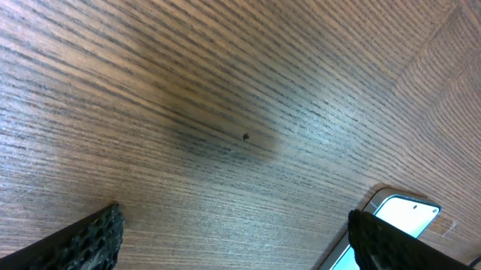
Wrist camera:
Horizontally, the phone is offset from the gripper to the right.
The estimated depth of the phone from the camera is 162 millimetres.
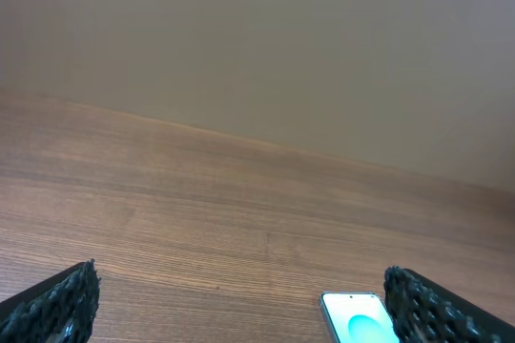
Horizontally, the phone is offset from the gripper to the right.
The estimated depth of the phone from the camera is 294 millimetres.
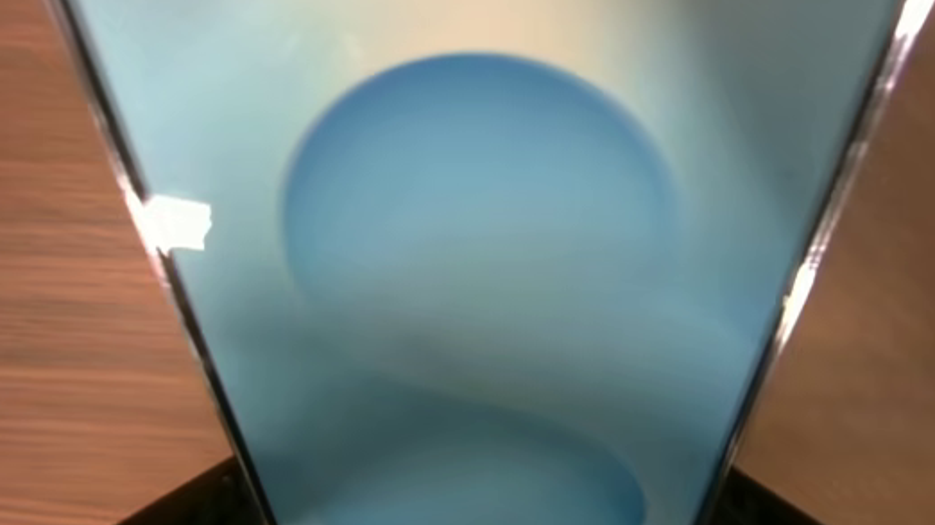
The estimated depth of the phone from the camera is 64 millimetres.
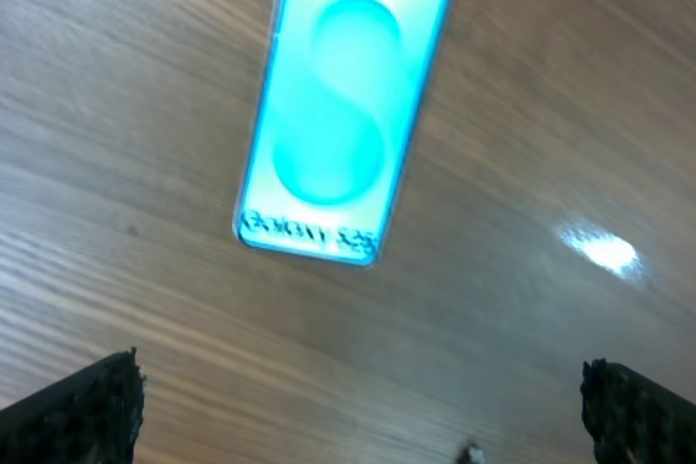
The estimated depth of the small rectangular teal-screened smartphone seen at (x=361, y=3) from the camera is 200 millimetres.
